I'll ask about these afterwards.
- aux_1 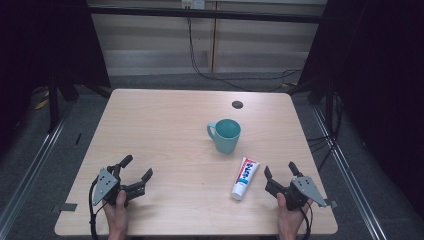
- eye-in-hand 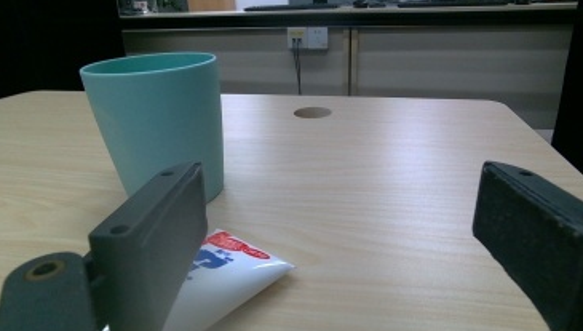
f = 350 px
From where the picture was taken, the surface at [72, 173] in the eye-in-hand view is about 33 cm away.
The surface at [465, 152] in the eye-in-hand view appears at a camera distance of 32 cm.
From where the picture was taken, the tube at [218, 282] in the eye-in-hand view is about 16 cm away.
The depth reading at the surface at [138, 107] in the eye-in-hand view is 21 cm.
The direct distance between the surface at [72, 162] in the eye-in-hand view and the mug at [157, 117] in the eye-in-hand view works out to 19 cm.
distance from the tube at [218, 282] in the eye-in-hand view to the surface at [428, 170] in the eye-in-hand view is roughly 21 cm
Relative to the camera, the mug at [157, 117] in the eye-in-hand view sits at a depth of 21 cm.
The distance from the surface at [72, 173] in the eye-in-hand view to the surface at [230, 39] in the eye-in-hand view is 131 cm.
